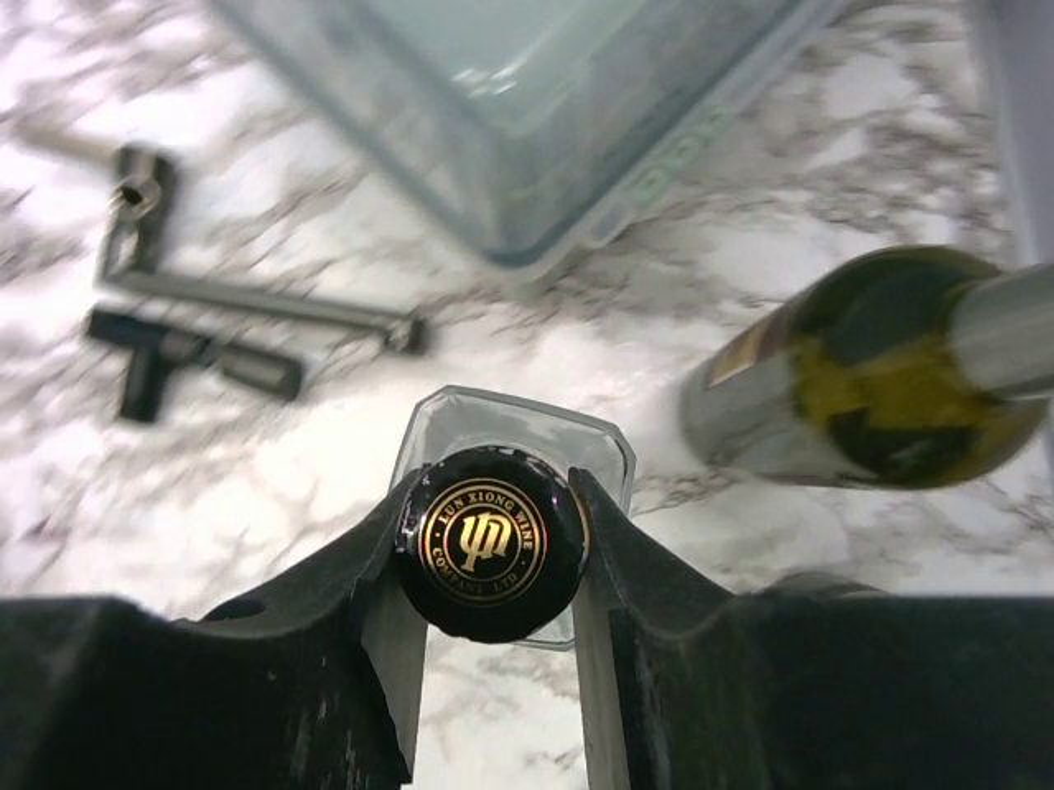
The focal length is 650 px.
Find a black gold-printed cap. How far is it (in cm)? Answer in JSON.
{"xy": [491, 539], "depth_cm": 10.0}
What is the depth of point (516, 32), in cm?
17.1
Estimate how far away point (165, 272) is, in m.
0.388
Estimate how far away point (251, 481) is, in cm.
37.4
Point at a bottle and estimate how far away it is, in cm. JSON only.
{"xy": [901, 374], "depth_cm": 16.6}
